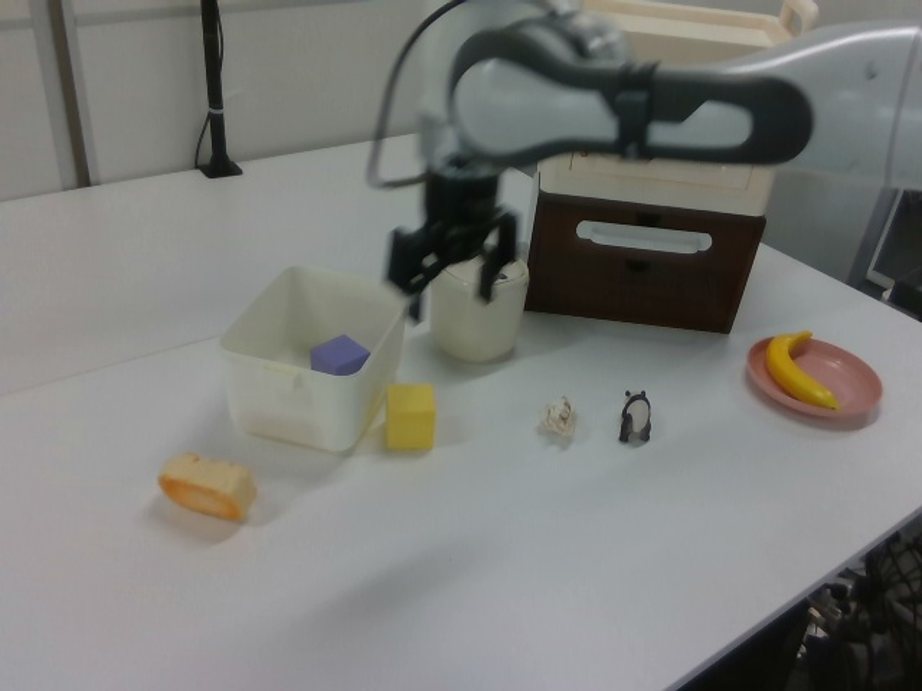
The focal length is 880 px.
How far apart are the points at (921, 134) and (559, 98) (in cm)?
23.4
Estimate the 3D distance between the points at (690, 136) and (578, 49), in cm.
12.1
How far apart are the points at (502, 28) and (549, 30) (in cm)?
7.4
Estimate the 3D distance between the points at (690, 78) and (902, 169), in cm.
15.1
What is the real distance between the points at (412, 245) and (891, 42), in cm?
42.3
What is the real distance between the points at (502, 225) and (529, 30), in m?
0.272
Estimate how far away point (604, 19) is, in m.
0.710
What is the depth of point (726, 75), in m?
0.580
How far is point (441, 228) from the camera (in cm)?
83.5
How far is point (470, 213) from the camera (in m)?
0.816
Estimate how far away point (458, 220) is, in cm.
81.9
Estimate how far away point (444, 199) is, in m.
0.811
